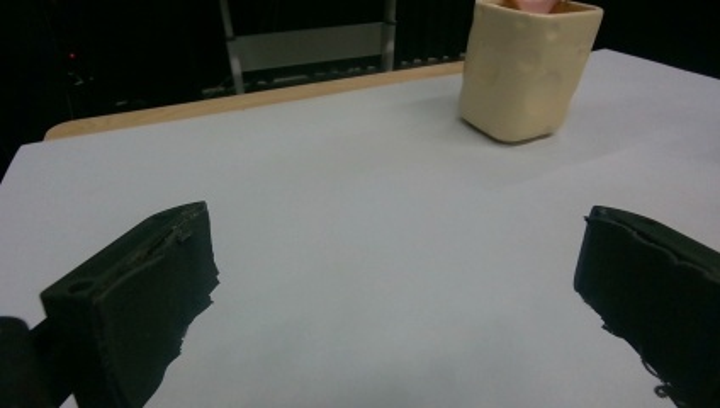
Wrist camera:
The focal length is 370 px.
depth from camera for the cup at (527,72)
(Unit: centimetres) 29.9cm.
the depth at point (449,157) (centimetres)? 32.6cm.
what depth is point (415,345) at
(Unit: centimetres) 18.1cm.
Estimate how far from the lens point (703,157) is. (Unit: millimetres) 331mm.
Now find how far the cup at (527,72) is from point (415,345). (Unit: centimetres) 24.0cm.
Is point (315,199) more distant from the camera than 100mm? Yes.
